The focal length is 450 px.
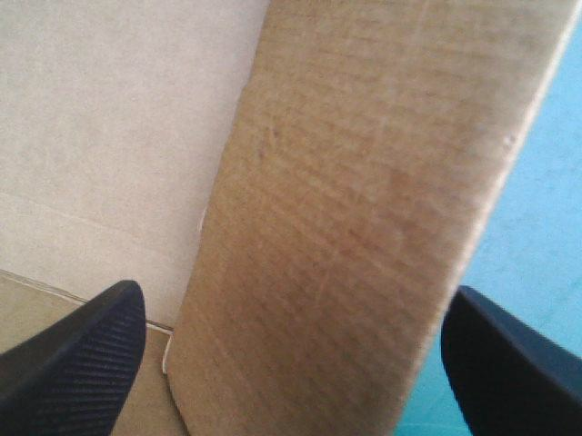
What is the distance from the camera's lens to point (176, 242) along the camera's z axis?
0.204 m

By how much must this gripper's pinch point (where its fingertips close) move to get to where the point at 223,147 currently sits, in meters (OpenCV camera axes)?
(-0.030, -0.054, 0.072)

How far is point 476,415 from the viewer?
0.103 metres

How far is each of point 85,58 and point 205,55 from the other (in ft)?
0.169

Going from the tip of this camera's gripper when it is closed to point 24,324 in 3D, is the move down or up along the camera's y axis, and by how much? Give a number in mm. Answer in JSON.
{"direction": "down", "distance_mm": 28}

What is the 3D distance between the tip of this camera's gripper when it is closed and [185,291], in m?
0.087

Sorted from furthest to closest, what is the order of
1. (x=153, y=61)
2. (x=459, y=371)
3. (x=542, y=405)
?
1. (x=153, y=61)
2. (x=459, y=371)
3. (x=542, y=405)

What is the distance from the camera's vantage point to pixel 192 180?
0.198 meters

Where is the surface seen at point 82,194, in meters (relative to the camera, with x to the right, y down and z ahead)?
(-0.093, -0.001, 0.204)

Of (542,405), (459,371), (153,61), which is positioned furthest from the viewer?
(153,61)

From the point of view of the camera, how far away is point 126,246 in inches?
8.12

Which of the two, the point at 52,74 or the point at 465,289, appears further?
the point at 52,74

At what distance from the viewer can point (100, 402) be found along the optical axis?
97mm

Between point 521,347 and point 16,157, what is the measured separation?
208 mm

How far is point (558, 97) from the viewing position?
18.0cm

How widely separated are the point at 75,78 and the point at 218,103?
2.46 inches

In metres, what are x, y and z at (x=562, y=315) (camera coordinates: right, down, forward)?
(0.118, 0.052, 0.197)

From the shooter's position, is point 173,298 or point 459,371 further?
point 173,298

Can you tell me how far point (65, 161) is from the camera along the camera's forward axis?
0.201m

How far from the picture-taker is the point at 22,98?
19.8 cm

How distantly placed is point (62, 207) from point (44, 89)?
2.06 inches

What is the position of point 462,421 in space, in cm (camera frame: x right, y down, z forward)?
(7.9, 10.4, 20.9)

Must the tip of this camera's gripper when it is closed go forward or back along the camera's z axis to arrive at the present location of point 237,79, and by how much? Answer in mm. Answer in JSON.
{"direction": "forward", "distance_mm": 67}

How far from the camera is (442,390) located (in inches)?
8.15

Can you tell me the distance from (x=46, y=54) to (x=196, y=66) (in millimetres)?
65

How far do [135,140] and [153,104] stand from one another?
0.058ft

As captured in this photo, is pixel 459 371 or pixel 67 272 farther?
pixel 67 272
